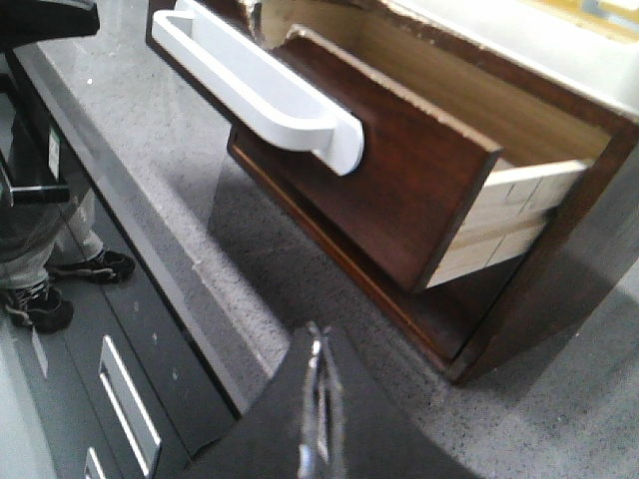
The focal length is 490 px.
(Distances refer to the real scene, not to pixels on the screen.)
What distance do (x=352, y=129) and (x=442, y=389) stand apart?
20.8 centimetres

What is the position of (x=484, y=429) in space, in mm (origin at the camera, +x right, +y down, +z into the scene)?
(107, 133, 326)

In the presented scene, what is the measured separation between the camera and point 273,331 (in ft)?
1.107

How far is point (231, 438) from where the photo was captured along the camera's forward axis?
7.0 cm

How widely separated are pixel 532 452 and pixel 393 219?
207mm

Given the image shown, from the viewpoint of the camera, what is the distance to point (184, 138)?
21.15 inches

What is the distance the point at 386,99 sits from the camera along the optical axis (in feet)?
0.714

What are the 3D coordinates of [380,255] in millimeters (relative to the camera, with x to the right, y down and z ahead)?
(28, 13, 241)

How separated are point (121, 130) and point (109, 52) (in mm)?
236

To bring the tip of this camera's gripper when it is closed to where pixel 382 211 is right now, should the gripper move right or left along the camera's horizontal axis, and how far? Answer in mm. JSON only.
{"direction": "right", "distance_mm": 28}

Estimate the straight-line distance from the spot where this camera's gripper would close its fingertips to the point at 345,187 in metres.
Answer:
0.142

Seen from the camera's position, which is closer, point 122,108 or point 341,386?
point 341,386

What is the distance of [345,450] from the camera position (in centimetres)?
6.7

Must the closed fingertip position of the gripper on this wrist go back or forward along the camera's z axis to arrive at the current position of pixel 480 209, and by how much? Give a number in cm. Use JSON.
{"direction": "forward", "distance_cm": 10.0}

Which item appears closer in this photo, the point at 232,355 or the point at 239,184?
the point at 232,355

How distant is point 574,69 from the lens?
270mm

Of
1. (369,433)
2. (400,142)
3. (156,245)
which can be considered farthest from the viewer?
(156,245)

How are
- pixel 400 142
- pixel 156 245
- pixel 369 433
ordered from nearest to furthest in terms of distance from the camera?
pixel 369 433, pixel 400 142, pixel 156 245

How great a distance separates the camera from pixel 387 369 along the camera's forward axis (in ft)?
1.123

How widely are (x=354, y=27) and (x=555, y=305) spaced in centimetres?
29.3

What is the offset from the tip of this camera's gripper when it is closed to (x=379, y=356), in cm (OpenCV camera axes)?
(4.0, 6.0, 23.3)

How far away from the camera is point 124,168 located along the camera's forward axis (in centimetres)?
45.5

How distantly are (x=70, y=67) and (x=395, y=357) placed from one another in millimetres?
516

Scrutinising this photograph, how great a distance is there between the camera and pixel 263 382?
31.3 cm

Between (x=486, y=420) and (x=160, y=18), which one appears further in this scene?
(x=486, y=420)

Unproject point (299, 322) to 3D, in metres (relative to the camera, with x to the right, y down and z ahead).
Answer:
(-0.018, 0.068, 0.352)

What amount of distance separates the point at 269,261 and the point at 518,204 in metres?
0.217
